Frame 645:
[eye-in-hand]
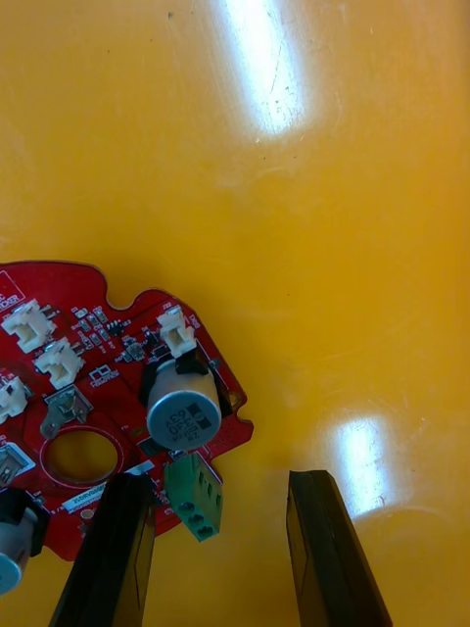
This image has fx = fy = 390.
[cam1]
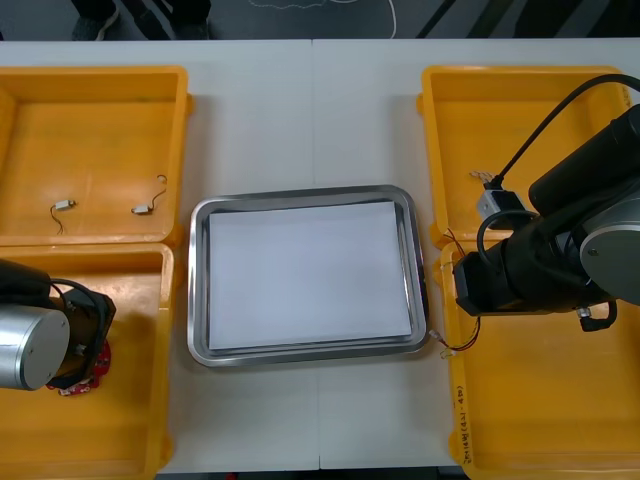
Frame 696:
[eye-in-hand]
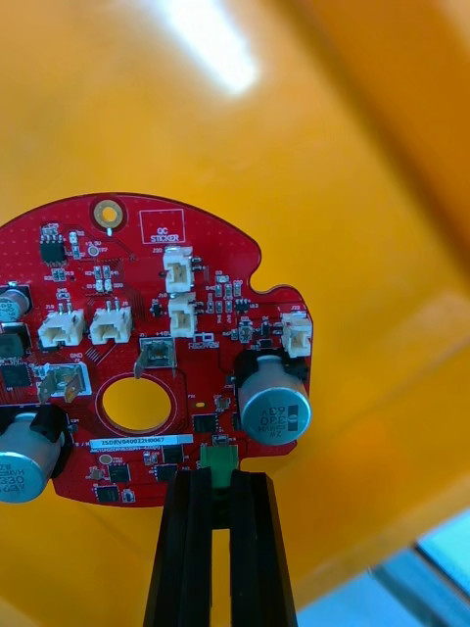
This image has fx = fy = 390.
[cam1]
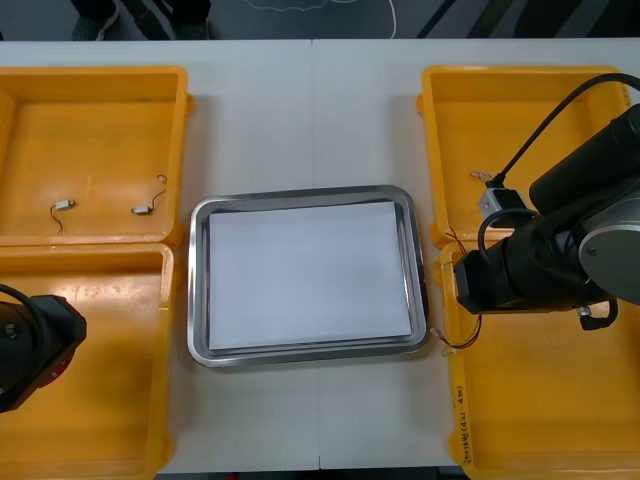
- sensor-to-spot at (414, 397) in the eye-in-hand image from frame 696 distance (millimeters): 202
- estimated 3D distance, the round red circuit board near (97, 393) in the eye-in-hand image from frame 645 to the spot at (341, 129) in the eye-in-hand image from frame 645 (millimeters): 87
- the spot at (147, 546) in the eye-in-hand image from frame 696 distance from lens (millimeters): 247
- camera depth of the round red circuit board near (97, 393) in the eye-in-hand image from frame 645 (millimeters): 93
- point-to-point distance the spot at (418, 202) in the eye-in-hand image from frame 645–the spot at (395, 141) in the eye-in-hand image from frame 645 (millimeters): 16
